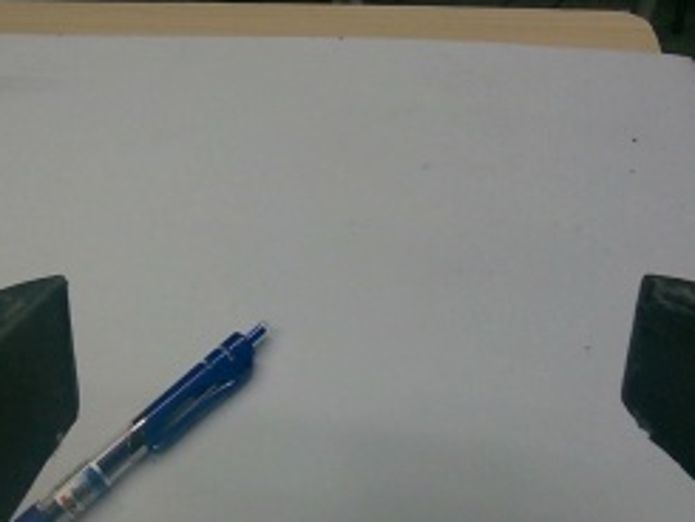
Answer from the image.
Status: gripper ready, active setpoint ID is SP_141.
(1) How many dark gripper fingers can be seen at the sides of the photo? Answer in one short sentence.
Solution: There are two dark gripper fingers.
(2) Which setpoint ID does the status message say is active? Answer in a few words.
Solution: Setpoint ID SP_141
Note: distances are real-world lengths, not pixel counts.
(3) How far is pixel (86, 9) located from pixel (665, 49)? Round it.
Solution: 151 centimetres
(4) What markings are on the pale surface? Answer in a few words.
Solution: A few small dark specks
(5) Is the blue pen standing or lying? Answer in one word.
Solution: Lying
